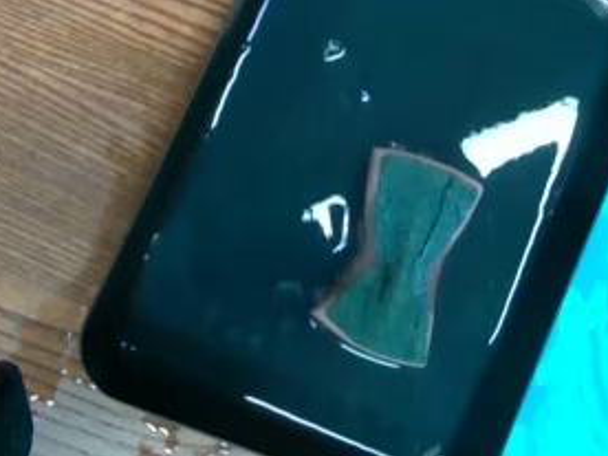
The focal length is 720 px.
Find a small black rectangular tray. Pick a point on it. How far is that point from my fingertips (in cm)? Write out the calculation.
Where the fingertips would meet: at (370, 402), depth: about 9.5 cm
Small black rectangular tray: at (327, 302), depth: about 32.7 cm
Ahead = object depth - fingertip depth = 32.7 - 9.5 = 23.2 cm
Right of the fingertips: about -2.2 cm
Down from the fingertips: about 3.7 cm
Total distance = sqrt(ahead^2 + right^2 + down^2) = sqrt(23.2^2 + (-2.2)^2 + 3.7^2) = 23.6 cm
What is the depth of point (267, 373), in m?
0.338
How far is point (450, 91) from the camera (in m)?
0.353
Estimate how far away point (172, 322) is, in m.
0.332
